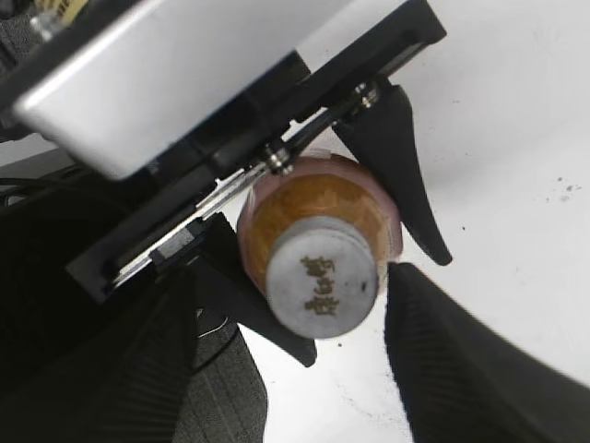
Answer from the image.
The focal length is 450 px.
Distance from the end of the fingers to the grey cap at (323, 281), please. 12 millimeters in a straight line.
